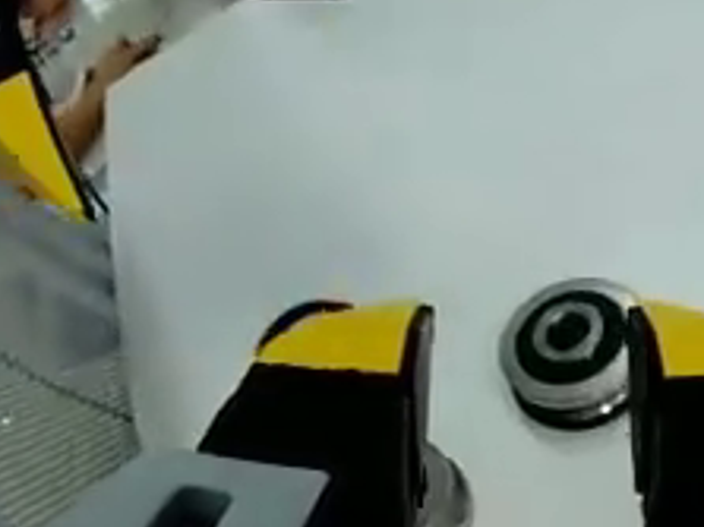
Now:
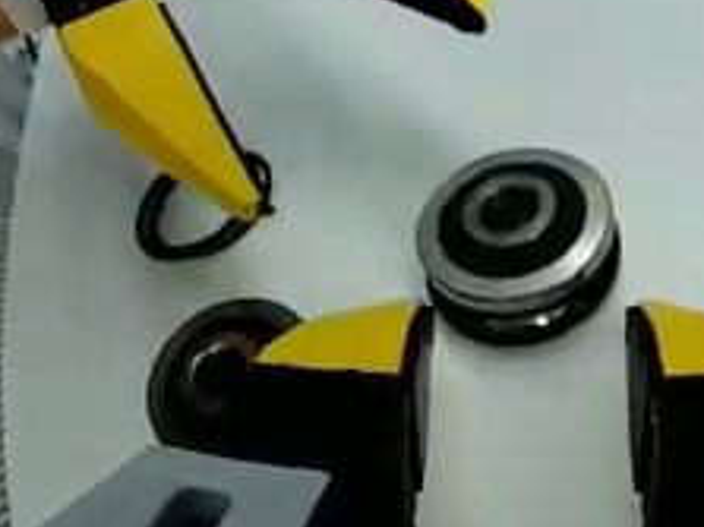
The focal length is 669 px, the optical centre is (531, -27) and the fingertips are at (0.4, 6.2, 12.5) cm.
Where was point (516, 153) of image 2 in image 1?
[572, 282]
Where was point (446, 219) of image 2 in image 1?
[520, 340]
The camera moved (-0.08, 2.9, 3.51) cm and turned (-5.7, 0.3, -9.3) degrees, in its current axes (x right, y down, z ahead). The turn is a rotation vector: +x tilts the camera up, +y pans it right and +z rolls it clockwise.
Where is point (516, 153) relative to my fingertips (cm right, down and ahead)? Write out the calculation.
Match in image 1: (572, 282)
Lens distortion: too large to triangulate
Depth by eye ~ 14.7 cm
Right of the camera = (x - centre x) * depth / focal length = (516 - 531) * 14.7 / 669 = -0.3 cm
Down from the camera = (y - centre y) * depth / focal length = (153 - (-27)) * 14.7 / 669 = 4.0 cm
Offset = (right, down, depth) - fingertips = (-0.3, 4.0, 14.7) - (0.4, 6.2, 12.5) = (-0.7, -2.2, 2.2) cm
Between the fingers? no
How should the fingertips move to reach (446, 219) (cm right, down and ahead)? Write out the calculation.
Match in image 1: (520, 340)
Lens distortion: too large to triangulate
Depth by eye ~ 13.4 cm
Right of the camera ~ -1.8 cm
Down from the camera ~ 5.2 cm
Offset = (right, down, depth) - fingertips = (-1.8, 5.2, 13.4) - (0.4, 6.2, 12.5) = (-2.2, -1.0, 0.9) cm
Between the fingers? maybe
